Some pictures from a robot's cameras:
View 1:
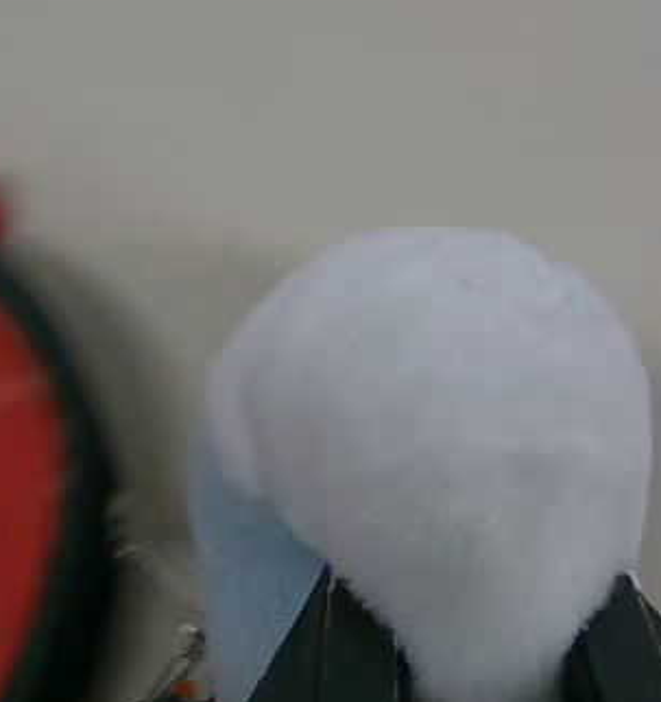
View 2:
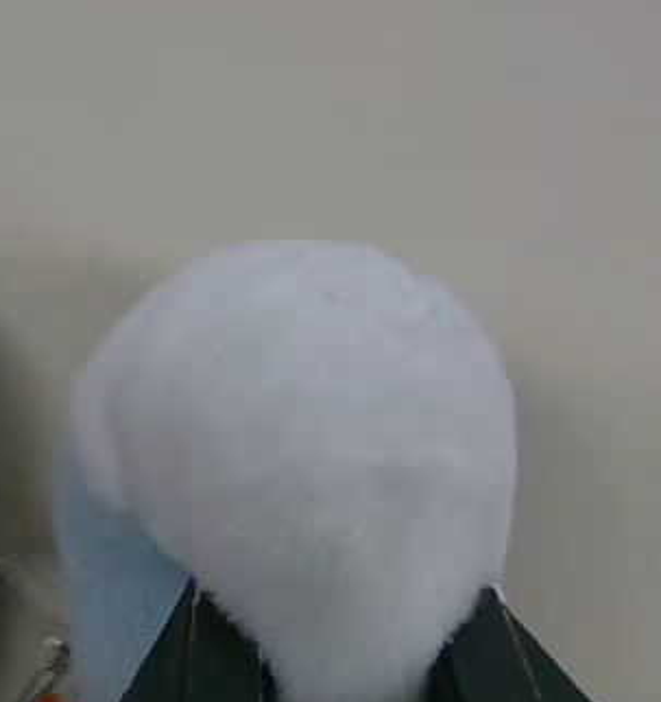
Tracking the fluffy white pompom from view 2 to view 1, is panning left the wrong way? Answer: yes
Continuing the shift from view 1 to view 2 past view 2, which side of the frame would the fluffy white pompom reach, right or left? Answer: left
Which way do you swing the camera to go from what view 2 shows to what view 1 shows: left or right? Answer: left
